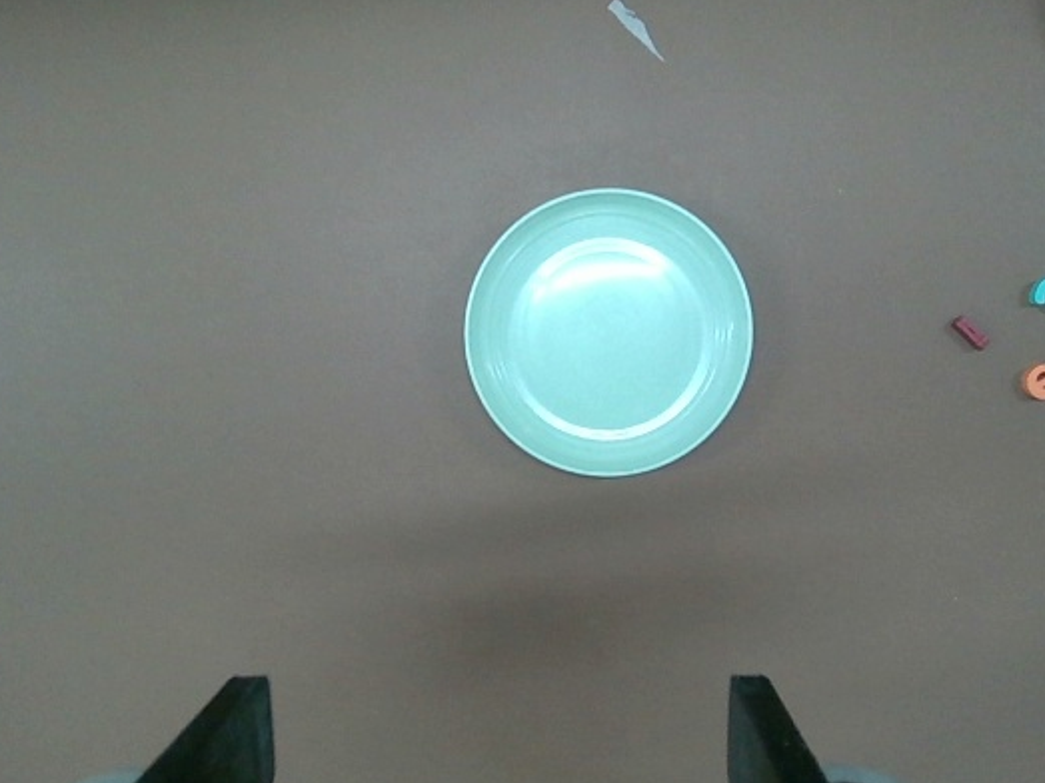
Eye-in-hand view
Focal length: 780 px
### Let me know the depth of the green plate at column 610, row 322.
54.9 cm

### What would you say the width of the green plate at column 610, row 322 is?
19.7 cm

